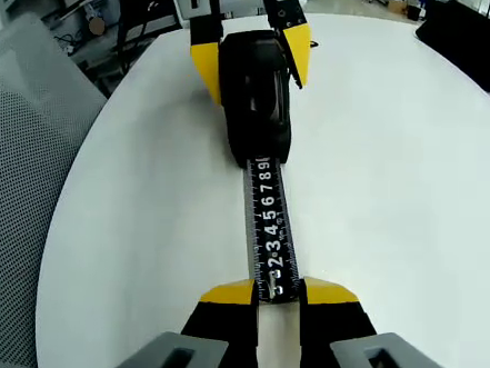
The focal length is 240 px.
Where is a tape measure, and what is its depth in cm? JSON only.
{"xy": [277, 279], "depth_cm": 11.7}
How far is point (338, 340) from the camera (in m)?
0.057
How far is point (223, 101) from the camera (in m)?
0.152
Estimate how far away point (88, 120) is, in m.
0.244
